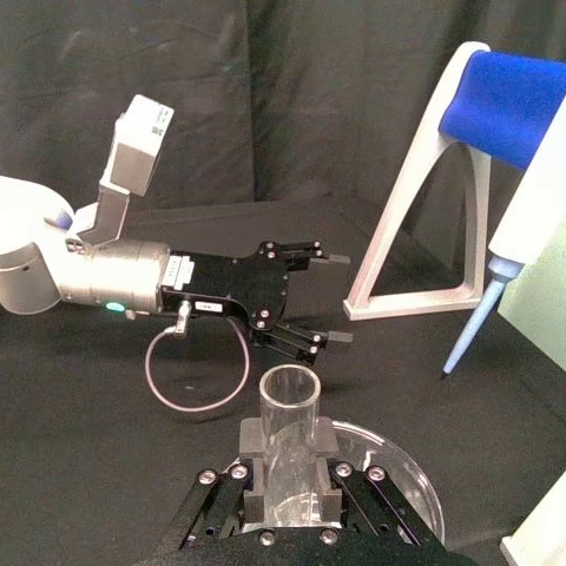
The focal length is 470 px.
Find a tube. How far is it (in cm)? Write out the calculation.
Position in the image: (290, 388)
Edges: (263, 445), (315, 445)
Size in the image = 315 - 263 = 52 px
Physical size: about 1.6 cm
Distance = focal length * physical size / size in the image = 470 * 1.6 / 52 = 14.5 cm
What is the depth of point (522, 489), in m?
0.344
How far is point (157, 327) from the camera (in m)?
0.501
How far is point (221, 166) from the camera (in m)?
0.765
